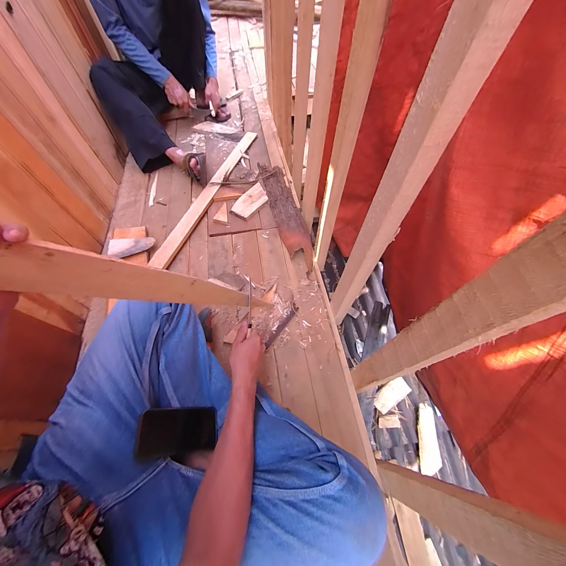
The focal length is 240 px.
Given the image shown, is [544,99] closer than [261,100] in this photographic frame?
Yes

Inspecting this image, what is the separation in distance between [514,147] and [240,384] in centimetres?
51.1

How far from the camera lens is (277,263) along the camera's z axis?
80.7 centimetres

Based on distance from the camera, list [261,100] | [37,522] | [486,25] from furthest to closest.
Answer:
[261,100], [37,522], [486,25]

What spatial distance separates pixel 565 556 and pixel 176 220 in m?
1.039

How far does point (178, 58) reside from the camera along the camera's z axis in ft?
3.674

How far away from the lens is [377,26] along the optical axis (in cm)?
32.5

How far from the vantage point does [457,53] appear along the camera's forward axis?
21.0cm

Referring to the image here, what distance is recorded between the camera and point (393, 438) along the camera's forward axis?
107.1 centimetres

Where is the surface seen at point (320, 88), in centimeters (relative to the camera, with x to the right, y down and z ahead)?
(9.2, -46.9, 57.6)

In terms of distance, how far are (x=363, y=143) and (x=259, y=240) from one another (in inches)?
23.94

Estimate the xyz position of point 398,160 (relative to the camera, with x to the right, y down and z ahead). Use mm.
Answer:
(152, -160, 312)

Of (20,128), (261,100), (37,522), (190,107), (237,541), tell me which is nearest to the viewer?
(37,522)

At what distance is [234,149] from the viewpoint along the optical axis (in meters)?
1.086

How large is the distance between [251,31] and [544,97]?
2702mm

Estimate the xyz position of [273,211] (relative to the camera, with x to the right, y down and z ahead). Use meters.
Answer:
(-0.036, -0.269, 0.895)

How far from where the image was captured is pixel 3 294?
22.7cm

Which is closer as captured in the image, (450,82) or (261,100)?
(450,82)

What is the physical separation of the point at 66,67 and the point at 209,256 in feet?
2.534

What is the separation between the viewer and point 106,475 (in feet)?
1.174

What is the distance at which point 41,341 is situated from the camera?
0.574 metres

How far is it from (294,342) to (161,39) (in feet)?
4.683

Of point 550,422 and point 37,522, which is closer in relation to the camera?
point 37,522
